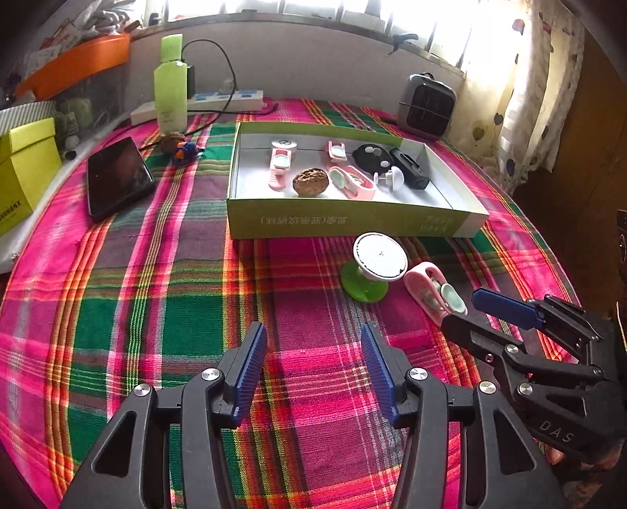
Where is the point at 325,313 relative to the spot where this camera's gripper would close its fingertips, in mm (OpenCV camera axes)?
(7, -6, 11)

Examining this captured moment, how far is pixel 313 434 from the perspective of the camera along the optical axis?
0.321ft

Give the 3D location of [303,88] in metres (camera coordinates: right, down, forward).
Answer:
(-0.025, -0.446, 0.486)

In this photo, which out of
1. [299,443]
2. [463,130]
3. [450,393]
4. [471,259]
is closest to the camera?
[450,393]

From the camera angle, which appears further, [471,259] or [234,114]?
[234,114]

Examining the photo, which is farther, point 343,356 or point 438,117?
point 438,117

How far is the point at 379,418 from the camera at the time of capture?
4.19 inches

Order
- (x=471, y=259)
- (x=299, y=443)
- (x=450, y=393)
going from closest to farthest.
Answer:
1. (x=450, y=393)
2. (x=299, y=443)
3. (x=471, y=259)

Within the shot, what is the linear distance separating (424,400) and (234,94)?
1.589ft

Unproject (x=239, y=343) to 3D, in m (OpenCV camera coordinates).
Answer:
(-0.040, 0.042, 0.122)

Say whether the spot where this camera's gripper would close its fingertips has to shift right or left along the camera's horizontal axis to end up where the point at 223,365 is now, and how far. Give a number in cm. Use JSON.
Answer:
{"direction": "left", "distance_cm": 3.4}

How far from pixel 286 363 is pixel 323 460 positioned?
56 mm

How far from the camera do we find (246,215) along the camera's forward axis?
147 millimetres

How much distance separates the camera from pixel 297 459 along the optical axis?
0.09 m

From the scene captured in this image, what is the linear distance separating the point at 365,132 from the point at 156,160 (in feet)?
0.82

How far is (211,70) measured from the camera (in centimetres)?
39.1

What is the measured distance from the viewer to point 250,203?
0.14 m

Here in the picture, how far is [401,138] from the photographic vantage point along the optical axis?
0.869ft

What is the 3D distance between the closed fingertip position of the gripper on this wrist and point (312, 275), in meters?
0.04

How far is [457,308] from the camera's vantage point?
5.21 inches

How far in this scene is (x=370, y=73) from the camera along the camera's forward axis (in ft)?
1.55

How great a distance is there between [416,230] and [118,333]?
0.23 metres

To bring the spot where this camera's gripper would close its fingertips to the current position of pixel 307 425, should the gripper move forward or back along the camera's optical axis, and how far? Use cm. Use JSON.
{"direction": "back", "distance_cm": 3.0}

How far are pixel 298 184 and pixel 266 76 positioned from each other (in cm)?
47.6

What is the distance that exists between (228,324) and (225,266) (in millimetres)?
41

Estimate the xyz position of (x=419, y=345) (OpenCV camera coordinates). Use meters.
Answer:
(0.067, 0.051, 0.136)

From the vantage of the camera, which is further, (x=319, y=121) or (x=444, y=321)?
(x=319, y=121)
